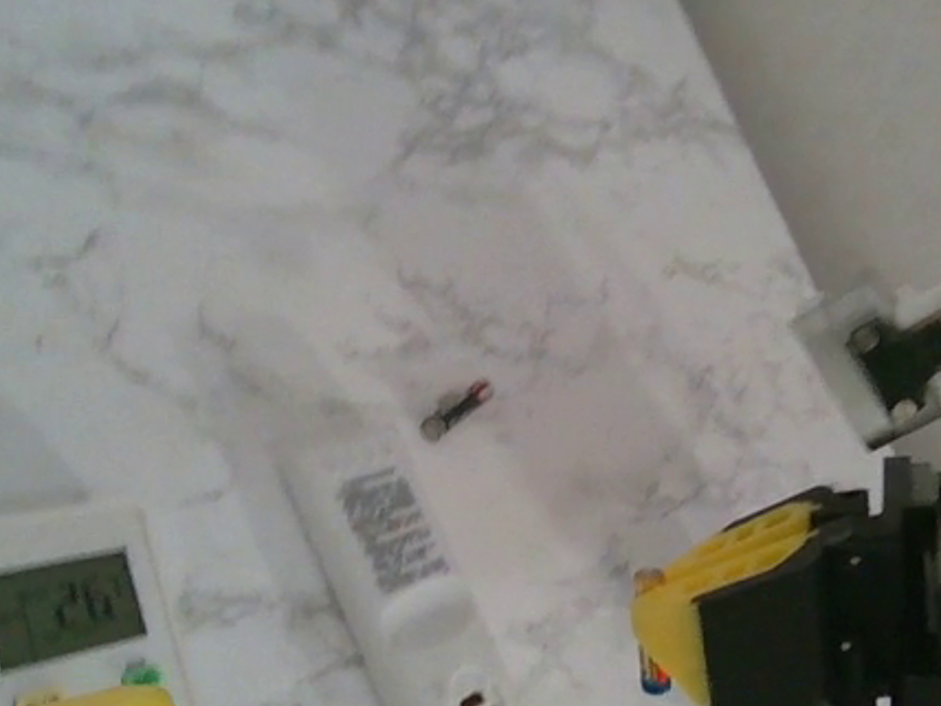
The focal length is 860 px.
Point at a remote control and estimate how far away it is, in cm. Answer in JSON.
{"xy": [434, 652], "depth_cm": 30.8}
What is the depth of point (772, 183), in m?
0.76
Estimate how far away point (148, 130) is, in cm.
32.7
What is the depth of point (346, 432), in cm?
33.9
